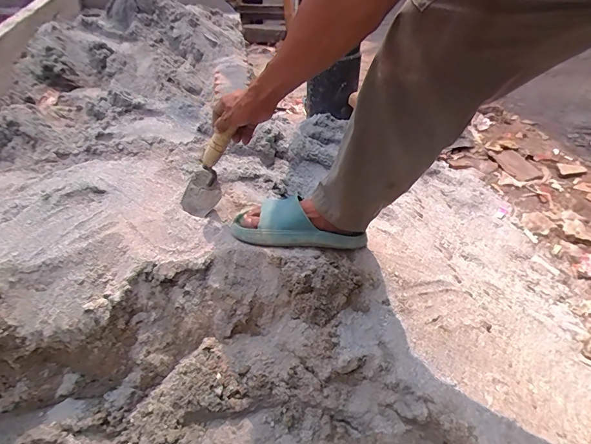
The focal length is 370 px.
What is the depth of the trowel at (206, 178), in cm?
77.9
